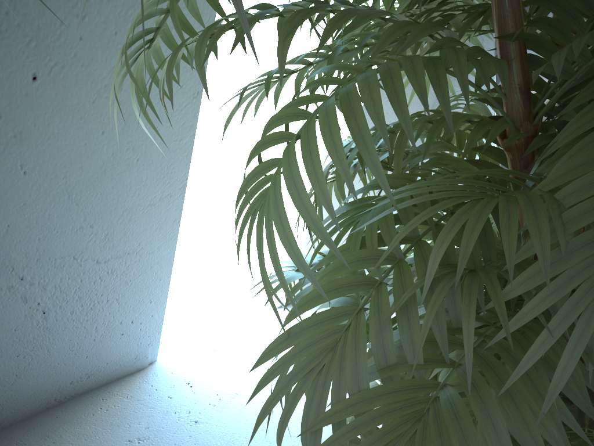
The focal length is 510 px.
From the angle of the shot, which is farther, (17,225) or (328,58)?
(17,225)

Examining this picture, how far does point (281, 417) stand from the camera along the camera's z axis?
39cm

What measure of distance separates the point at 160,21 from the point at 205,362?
1904 mm

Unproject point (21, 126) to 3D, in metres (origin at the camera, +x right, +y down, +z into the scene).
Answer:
(-0.60, -0.21, 1.12)

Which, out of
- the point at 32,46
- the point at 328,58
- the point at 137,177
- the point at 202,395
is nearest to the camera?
the point at 328,58

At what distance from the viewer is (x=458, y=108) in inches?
29.6

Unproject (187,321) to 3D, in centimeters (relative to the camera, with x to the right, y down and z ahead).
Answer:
(-56, 50, 263)

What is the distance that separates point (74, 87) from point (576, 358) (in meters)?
1.12

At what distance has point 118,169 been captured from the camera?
1.37 m

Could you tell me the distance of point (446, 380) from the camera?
0.35 metres

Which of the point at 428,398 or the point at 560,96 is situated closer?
the point at 428,398

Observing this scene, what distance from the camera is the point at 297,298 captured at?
75 cm

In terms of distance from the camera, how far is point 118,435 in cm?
187

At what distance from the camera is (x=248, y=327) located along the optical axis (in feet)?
8.38

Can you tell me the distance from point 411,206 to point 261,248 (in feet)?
0.43

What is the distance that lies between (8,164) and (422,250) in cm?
108

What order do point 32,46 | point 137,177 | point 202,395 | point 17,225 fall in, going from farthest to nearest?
1. point 202,395
2. point 137,177
3. point 17,225
4. point 32,46

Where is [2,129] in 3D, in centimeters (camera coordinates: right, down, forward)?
(-63, -20, 110)

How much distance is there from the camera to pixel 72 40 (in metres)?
1.05

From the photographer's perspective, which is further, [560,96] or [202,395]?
[202,395]

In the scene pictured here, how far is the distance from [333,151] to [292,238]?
67mm

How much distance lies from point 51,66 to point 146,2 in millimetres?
665

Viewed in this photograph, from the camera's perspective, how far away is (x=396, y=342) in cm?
38
